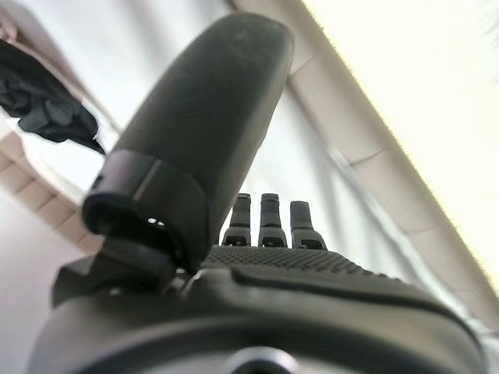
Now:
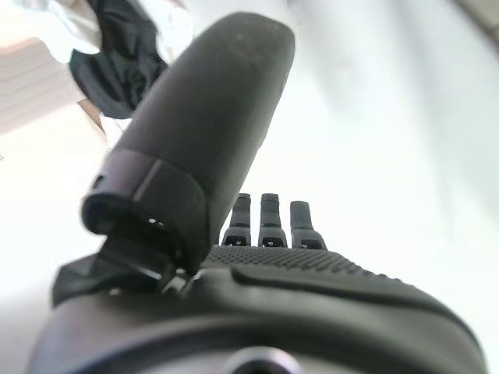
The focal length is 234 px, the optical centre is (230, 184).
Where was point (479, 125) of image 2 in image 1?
[273, 142]
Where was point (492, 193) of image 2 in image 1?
[281, 183]
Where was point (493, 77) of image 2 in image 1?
[282, 112]
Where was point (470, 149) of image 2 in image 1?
[268, 157]
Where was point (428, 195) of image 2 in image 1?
[247, 183]
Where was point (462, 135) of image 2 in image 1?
[263, 149]
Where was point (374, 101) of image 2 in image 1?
hidden
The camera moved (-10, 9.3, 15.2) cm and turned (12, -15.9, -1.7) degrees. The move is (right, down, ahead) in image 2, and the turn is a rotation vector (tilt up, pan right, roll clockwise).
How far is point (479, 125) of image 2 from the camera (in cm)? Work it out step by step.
In image 1: (273, 142)
Lens distortion: small
Without the rotation = (273, 142) rotated by (-12, 15.9, 1.7) degrees = (345, 193)
Parallax in x = 345 - 479 = -134 px
Pixels from centre = 345 - 230 = 115 px
Depth = (focal length * move right - pixels from centre * move ahead) / parallax = (234 * (-10) - 115 * 15.2) / (-134) = (-2340 - 1748) / (-134) = -4088 / (-134) = 30.5 cm
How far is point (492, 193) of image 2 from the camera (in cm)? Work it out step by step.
In image 1: (281, 183)
Lens distortion: small
Without the rotation = (281, 183) rotated by (-12, 15.9, 1.7) degrees = (357, 238)
Parallax in x = 357 - 492 = -135 px
Pixels from centre = 357 - 230 = 127 px
Depth = (focal length * move right - pixels from centre * move ahead) / parallax = (234 * (-10) - 127 * 15.2) / (-135) = (-2340 - 1930.4) / (-135) = -4270.4 / (-135) = 31.6 cm
